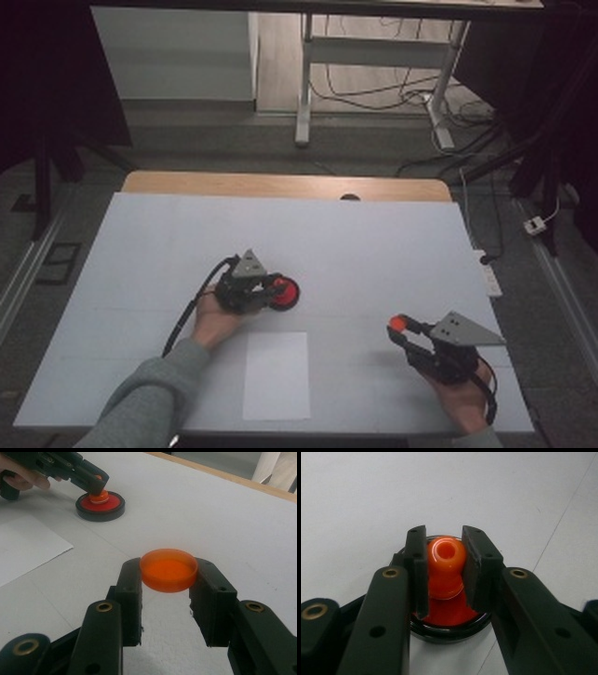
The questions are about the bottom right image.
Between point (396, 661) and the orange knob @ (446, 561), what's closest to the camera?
point (396, 661)
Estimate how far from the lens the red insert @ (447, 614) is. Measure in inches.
4.0 inches
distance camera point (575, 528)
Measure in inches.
6.8 inches
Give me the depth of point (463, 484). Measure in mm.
191 millimetres
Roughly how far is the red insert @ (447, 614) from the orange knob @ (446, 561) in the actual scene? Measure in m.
0.028 metres
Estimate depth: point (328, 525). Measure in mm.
146 millimetres
